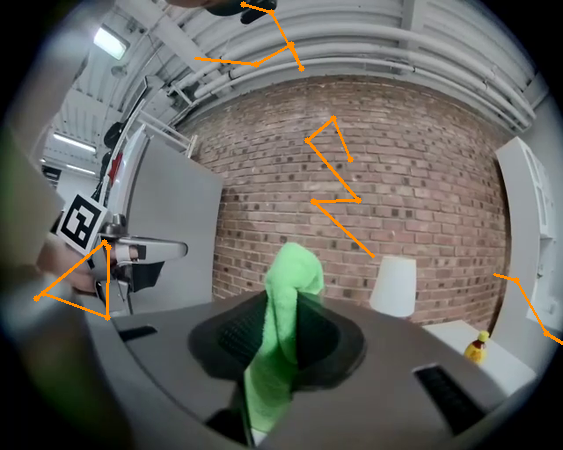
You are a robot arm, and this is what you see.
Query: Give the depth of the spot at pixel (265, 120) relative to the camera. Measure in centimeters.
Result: 85.2 centimeters
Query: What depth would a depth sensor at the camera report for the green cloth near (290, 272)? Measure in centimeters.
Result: 10.1 centimeters
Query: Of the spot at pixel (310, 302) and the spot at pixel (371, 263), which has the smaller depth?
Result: the spot at pixel (310, 302)
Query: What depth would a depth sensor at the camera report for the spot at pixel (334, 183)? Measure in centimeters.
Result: 65.6 centimeters
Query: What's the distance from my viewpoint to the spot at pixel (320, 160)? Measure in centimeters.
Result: 69.1 centimeters
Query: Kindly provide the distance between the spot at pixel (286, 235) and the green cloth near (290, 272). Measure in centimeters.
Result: 60.4 centimeters
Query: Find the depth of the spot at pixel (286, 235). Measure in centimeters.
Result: 70.5 centimeters
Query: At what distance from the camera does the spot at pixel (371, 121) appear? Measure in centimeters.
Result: 62.0 centimeters
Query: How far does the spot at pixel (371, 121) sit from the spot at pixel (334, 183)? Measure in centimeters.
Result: 52.4 centimeters
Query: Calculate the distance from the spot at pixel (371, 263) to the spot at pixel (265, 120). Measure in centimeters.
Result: 116.7 centimeters
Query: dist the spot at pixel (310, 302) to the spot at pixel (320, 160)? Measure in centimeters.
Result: 76.3 centimeters
